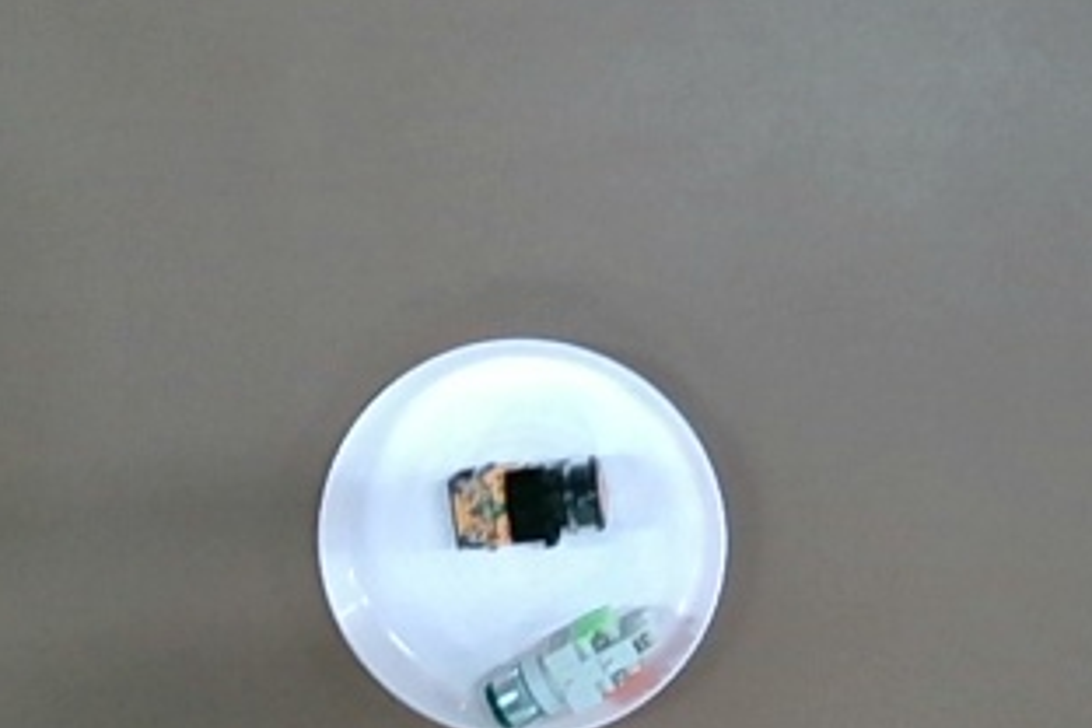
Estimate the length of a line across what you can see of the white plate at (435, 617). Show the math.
Real span ~ 18.5 cm
Edges: (320, 540), (726, 540)
Apparent span = 726 - 320 = 406 px
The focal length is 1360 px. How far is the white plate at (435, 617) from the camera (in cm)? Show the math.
Distance from the camera = focal length * real span / apparent span = 1360 * 18.5 / 406 = 62.0 cm
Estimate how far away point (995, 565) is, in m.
0.628
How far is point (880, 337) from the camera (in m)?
0.617
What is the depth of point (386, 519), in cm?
62.7
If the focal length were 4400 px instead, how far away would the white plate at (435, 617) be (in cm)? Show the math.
Distance from the camera = focal length * real span / apparent span = 4400 * 18.5 / 406 = 200.5 cm
